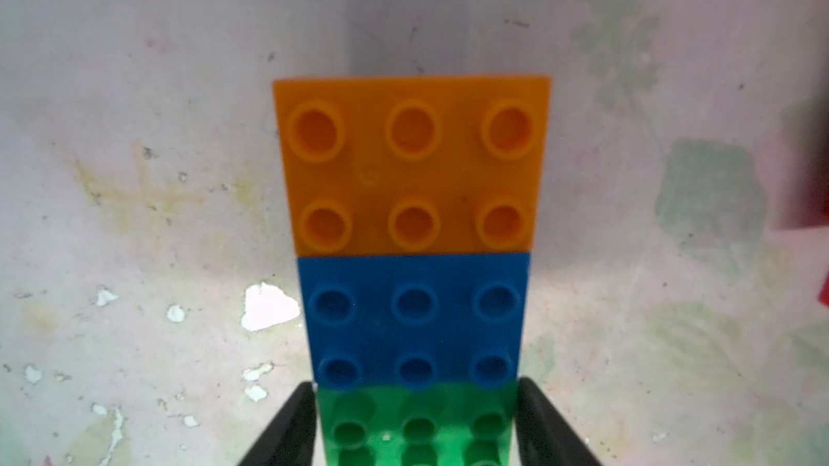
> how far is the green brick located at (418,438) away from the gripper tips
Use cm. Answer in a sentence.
The gap from the gripper tips to the green brick located at (418,438) is around 1.0 cm.
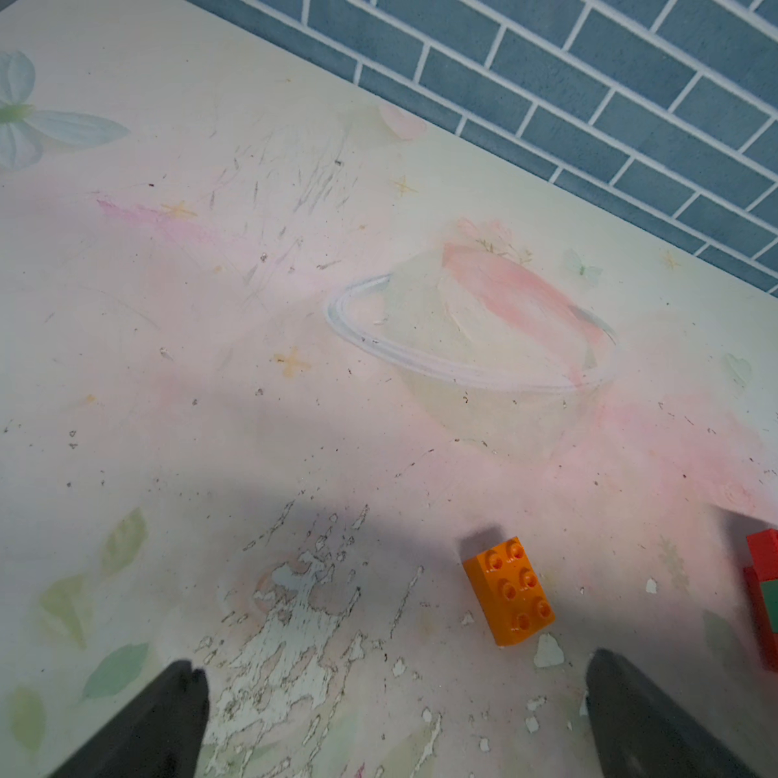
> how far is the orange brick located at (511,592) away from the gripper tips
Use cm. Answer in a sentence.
The gap from the gripper tips to the orange brick located at (511,592) is around 16.8 cm.
